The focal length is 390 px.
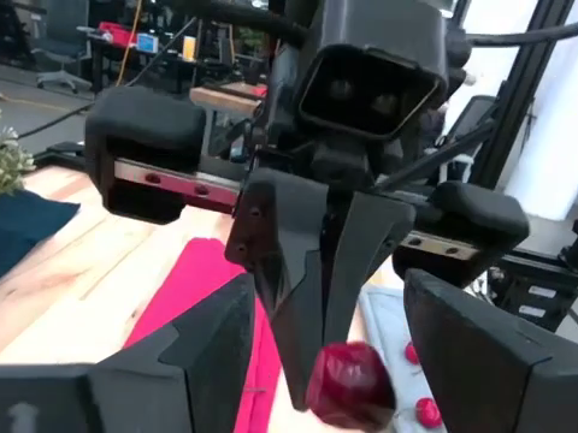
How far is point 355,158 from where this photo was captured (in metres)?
0.161

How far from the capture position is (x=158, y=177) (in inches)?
6.36

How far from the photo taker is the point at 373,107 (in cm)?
15.2

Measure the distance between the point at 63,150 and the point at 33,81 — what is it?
473.1cm

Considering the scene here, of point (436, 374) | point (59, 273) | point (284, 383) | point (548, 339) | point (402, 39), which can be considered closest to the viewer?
point (548, 339)

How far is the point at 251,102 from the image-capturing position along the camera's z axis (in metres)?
1.900

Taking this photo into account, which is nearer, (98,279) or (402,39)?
(402,39)

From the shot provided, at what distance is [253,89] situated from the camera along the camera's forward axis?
225.9 cm

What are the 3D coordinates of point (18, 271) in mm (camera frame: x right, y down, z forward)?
(-284, 58, 407)

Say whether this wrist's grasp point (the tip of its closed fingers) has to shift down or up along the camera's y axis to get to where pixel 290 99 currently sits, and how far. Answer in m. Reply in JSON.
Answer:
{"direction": "up", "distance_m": 0.068}

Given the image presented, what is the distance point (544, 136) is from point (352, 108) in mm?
4639

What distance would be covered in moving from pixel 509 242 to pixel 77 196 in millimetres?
592

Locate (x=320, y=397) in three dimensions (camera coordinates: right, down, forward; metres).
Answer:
(0.007, 0.042, 0.090)

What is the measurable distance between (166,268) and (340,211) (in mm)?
361

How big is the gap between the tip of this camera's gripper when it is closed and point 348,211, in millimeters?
47

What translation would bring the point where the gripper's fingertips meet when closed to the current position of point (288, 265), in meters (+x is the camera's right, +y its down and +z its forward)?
(-0.011, -0.003, 0.028)

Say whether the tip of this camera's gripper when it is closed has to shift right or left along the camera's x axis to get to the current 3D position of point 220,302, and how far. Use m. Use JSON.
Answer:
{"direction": "left", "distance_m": 0.026}

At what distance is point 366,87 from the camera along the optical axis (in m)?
0.142

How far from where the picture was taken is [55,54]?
14.363 ft

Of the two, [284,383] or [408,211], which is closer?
[408,211]

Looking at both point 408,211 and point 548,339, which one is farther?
point 408,211

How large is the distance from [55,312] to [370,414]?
0.367 meters

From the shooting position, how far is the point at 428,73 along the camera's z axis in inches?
5.27

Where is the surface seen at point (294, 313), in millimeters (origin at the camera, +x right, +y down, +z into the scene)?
(2, 33, 131)

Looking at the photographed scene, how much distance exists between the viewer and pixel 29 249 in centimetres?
43.6

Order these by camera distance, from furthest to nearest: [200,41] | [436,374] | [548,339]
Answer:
[200,41] > [436,374] > [548,339]
